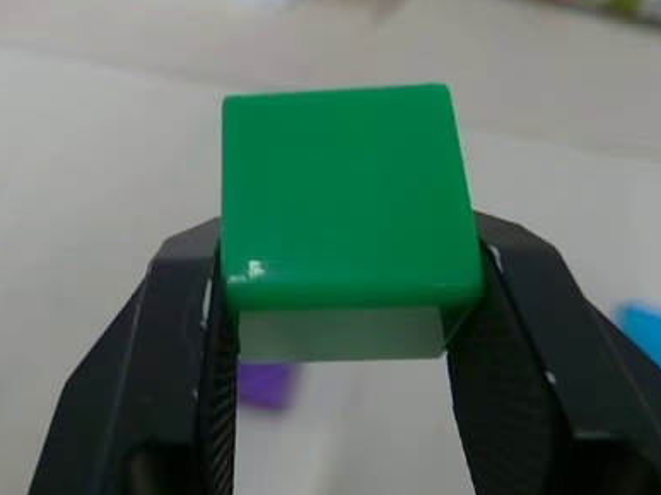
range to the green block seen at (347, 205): 8.1 cm.
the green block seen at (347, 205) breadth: 3.0 cm.
